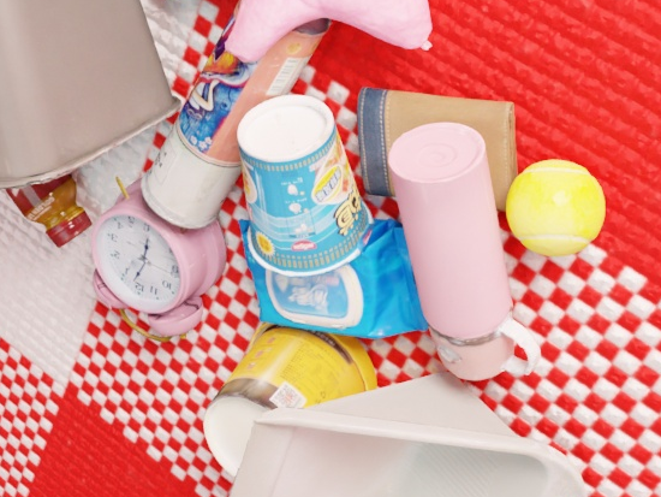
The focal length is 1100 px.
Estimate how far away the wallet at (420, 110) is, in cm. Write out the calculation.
Opposite edges: (358, 141), (516, 157)
True size across the line of sight ≈ 11.5 cm
Size in the image = √((516 - 358)² + (157 - 141)²) = 159 px
Depth = focal length × true size / size in the image = 1100 × 11.5 / 159 = 79.6 cm
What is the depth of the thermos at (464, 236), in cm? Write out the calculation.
Opposite edges: (424, 124), (492, 378)
True size across the line of sight ≈ 18.5 cm
Size in the image = √((492 - 424)² + (378 - 124)²) = 263 px
Depth = focal length × true size / size in the image = 1100 × 18.5 / 263 = 77.4 cm
